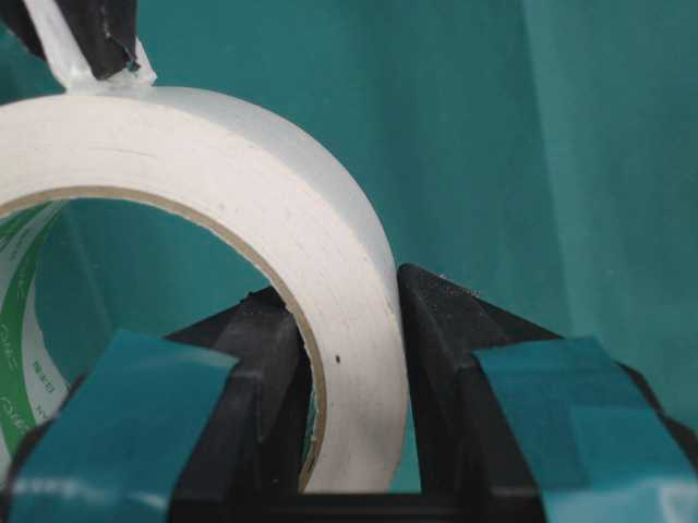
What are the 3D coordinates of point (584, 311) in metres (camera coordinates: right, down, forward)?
(0.125, 0.027, 0.350)

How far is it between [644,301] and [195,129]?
0.978 ft

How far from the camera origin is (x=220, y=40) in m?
0.336

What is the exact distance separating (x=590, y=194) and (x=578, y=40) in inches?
2.83

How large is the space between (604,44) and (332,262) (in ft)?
0.840

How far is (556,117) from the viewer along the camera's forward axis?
32.7cm

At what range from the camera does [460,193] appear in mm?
341

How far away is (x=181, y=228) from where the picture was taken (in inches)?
13.87

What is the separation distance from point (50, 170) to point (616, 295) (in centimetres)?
30.2

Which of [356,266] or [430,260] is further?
[430,260]

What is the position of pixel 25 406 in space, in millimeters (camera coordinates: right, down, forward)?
(-73, 35, 163)

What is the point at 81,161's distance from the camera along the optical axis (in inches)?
4.22

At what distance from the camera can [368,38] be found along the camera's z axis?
32.6cm

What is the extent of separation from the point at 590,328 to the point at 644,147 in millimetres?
93

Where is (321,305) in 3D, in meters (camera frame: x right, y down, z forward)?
(-0.003, 0.008, 0.116)

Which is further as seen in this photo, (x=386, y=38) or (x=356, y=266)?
(x=386, y=38)

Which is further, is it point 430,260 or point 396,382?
point 430,260

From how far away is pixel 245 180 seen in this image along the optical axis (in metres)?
0.108

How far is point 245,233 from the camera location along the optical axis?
0.364 feet

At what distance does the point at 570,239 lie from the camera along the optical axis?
0.341m

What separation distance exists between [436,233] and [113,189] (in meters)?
0.254
